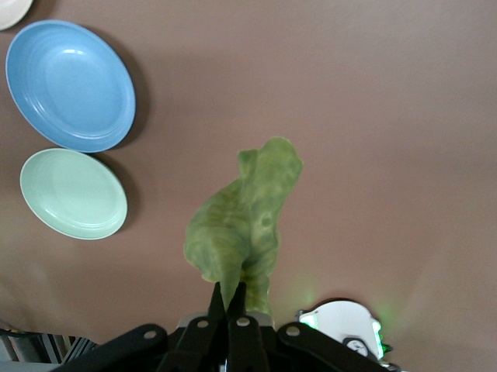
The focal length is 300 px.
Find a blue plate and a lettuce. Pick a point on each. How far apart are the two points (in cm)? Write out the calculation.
Blue plate: at (71, 85), depth ≈ 47.8 cm
Lettuce: at (231, 243), depth ≈ 14.7 cm
Difference in the image plane ≈ 33.7 cm
Depth difference = 47.8 − 14.7 = 33.1 cm
Total distance = √(difference in the image plane² + depth difference²) = √(33.7² + 33.1²) = 47.2 cm
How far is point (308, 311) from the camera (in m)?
0.704
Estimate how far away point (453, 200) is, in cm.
54.0
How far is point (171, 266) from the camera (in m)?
0.661
